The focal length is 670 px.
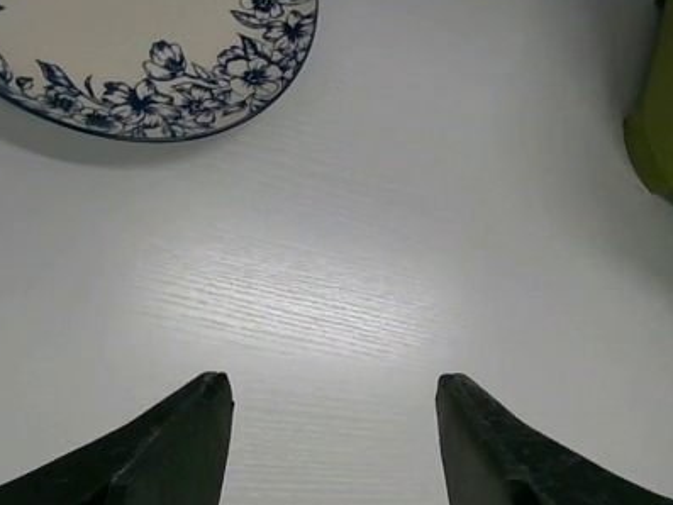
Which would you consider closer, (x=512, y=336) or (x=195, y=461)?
(x=195, y=461)

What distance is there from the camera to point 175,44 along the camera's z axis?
1.197ft

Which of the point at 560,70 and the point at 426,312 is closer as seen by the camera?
the point at 426,312

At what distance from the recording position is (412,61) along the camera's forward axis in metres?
0.442

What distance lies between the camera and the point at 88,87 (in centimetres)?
33.9

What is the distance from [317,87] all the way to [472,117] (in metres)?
0.112

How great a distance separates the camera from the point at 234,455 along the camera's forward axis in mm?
328

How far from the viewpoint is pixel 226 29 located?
0.380 metres

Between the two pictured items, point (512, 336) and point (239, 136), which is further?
point (512, 336)

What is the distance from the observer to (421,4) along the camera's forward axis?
0.458m

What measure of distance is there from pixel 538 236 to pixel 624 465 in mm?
167

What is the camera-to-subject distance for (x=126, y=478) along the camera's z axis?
8.6 centimetres

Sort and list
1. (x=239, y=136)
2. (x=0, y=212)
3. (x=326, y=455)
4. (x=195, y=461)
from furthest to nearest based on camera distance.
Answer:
(x=239, y=136) → (x=326, y=455) → (x=0, y=212) → (x=195, y=461)

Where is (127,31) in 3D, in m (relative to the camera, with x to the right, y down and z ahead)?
(-0.107, -0.113, 0.356)

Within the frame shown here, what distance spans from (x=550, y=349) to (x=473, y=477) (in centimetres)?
34.5

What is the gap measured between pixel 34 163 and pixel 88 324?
8.2 centimetres

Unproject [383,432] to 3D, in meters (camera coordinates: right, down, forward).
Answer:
(0.027, 0.101, 0.365)

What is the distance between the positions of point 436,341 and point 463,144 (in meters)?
0.135

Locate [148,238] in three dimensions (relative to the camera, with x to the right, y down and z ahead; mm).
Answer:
(-95, -7, 339)

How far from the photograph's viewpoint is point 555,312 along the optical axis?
17.29 inches

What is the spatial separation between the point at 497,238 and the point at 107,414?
0.262 m

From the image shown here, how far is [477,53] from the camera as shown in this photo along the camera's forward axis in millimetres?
469

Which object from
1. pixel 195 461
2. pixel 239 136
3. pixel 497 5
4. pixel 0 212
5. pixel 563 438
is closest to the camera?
pixel 195 461
